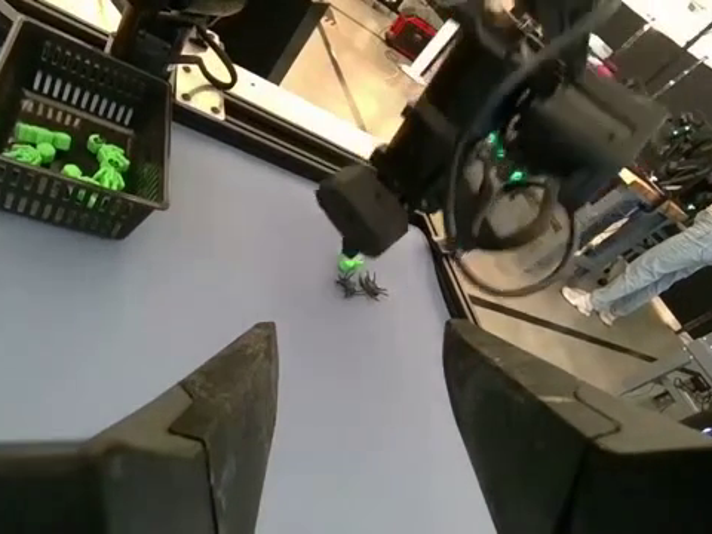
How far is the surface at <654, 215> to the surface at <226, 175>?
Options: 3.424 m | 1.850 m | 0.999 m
3.424 m
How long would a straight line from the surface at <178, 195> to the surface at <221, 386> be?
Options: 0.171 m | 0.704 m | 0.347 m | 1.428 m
0.347 m
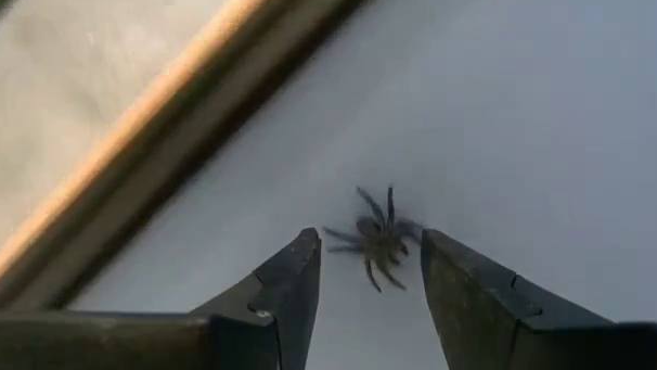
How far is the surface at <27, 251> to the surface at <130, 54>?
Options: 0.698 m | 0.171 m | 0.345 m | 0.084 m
0.084 m
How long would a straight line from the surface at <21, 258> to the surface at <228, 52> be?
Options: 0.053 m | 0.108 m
0.108 m
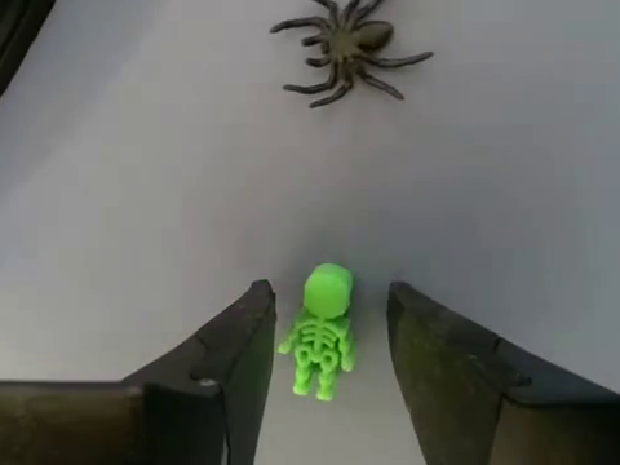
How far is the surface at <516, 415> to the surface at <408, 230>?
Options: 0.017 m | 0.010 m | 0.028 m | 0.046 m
0.046 m
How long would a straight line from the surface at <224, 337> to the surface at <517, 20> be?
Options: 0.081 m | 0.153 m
0.081 m
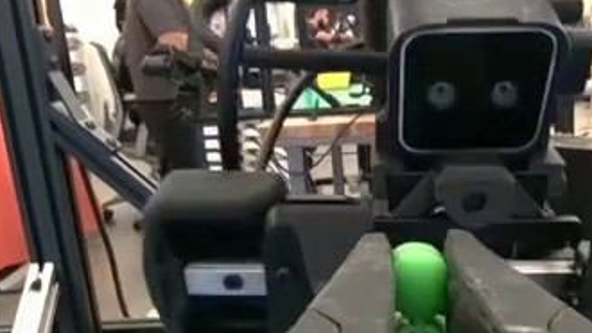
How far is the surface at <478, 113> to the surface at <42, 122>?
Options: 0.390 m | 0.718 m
0.390 m
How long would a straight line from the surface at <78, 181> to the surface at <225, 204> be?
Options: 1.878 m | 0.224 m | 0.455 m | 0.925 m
0.455 m
